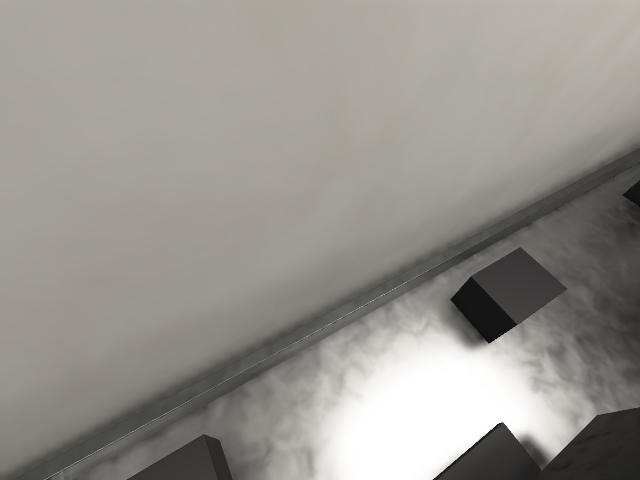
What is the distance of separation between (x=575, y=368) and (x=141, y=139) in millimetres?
1084

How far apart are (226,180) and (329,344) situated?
0.58 m

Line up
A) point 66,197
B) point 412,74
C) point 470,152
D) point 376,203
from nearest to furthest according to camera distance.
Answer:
point 66,197 → point 412,74 → point 376,203 → point 470,152

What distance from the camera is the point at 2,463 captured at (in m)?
0.60

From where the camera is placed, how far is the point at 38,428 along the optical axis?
0.57 meters

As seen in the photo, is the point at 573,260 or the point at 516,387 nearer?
the point at 516,387

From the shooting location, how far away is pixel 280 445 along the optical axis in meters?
0.68

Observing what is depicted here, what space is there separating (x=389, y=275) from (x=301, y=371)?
0.40 m

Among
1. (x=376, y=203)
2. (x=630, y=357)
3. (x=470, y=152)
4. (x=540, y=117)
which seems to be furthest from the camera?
(x=630, y=357)

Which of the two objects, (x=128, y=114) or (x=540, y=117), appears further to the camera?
(x=540, y=117)

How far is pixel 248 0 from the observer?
0.835 ft

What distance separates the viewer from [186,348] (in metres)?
0.64

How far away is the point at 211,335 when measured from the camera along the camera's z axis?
65.7 cm

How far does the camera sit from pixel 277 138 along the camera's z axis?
1.218ft

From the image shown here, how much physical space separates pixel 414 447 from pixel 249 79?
30.93 inches

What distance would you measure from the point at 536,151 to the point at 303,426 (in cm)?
92.8

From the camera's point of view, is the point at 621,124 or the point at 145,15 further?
the point at 621,124

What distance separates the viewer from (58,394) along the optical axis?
52.6 centimetres

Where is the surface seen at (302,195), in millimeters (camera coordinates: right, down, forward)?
(-27, -68, 473)

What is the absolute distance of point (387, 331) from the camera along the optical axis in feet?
2.79

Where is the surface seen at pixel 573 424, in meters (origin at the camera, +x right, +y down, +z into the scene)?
(0.604, 0.440, 0.741)

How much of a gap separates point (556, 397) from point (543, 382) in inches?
1.54

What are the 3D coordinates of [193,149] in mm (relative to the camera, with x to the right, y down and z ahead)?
(-133, -95, 326)
